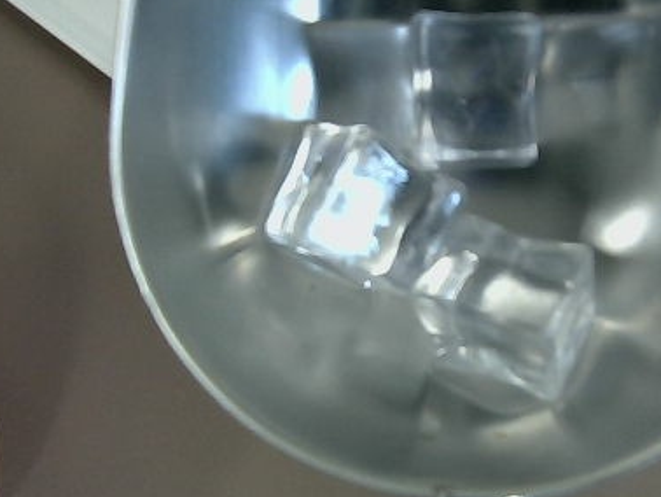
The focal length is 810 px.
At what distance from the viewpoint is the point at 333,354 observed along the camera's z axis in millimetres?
159

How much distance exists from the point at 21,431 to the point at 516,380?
257 millimetres

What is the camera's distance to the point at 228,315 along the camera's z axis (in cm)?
15.8

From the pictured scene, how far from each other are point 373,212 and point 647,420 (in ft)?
0.246

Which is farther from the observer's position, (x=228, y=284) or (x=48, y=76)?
(x=48, y=76)

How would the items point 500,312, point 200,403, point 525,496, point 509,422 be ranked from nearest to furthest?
1. point 525,496
2. point 509,422
3. point 500,312
4. point 200,403

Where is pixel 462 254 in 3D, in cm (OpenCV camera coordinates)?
(2.9, 0.1, 17.5)

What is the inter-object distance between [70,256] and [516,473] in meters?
0.261

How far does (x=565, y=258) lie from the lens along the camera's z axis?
17.2 cm

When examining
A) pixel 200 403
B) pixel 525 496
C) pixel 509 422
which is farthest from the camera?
pixel 200 403

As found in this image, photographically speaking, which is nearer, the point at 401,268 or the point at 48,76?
the point at 401,268

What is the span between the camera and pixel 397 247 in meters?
0.180

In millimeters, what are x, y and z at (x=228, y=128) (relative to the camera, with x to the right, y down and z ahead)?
(-24, -28, 192)

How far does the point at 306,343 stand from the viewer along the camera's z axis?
0.160 metres

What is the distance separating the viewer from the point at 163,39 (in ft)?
0.586

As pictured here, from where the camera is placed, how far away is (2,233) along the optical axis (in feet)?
1.148

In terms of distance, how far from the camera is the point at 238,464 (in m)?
0.332

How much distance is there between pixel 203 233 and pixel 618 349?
90mm

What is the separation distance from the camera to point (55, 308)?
13.61 inches

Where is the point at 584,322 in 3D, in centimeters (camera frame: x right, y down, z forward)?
(5.4, 1.6, 16.9)

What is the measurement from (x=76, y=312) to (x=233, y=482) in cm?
9.6

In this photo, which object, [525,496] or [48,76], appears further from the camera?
[48,76]

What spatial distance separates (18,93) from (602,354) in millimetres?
276
